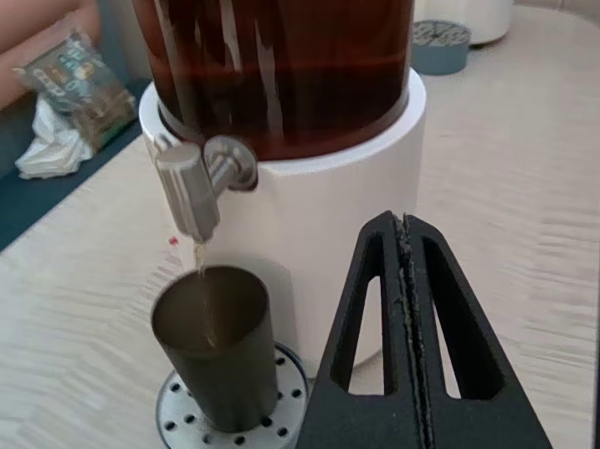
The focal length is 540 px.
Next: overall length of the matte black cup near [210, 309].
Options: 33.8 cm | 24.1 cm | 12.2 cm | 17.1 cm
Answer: 12.2 cm
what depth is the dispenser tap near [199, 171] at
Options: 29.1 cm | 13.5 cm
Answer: 29.1 cm
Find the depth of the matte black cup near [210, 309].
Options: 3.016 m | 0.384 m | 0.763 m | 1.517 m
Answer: 0.384 m
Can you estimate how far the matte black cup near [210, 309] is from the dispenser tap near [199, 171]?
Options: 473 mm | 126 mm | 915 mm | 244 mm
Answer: 126 mm
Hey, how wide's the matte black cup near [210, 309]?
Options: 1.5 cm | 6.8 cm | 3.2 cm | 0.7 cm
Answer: 6.8 cm
